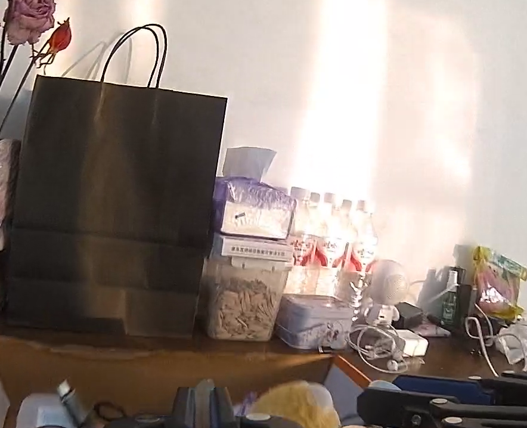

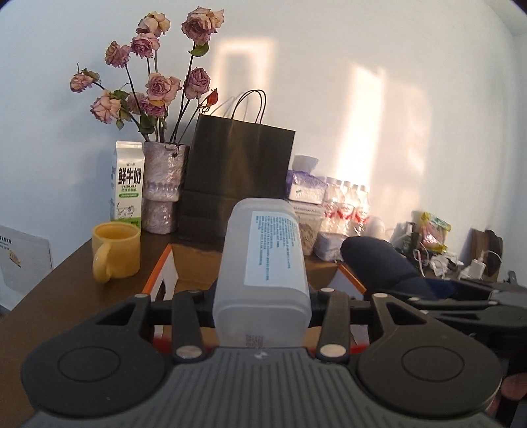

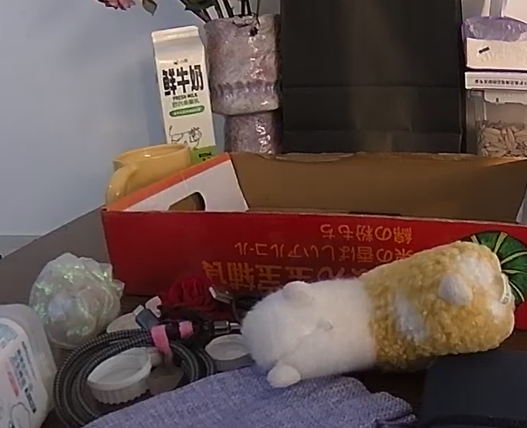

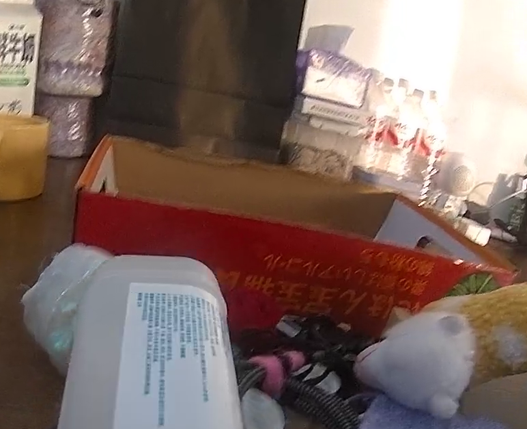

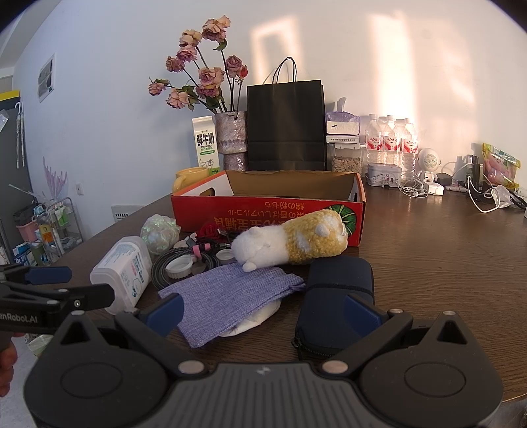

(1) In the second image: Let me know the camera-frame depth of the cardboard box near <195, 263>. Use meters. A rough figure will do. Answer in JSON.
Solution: {"answer_m": 0.42}
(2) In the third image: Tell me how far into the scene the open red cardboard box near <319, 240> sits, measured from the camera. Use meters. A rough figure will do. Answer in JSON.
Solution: {"answer_m": 0.37}
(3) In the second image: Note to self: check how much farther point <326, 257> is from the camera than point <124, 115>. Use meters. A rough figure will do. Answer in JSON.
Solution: {"answer_m": 0.20}
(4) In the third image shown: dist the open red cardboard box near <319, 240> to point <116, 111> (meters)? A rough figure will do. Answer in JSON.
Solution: {"answer_m": 0.82}
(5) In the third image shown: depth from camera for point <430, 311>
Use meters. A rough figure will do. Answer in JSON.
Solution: {"answer_m": 0.24}
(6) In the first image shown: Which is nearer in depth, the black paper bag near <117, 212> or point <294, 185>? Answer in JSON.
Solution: {"answer": "black paper bag near <117, 212>"}
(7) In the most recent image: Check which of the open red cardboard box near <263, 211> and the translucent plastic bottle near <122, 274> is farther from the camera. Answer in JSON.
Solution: {"answer": "open red cardboard box"}
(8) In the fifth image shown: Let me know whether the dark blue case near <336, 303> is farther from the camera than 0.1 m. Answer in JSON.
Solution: {"answer": true}
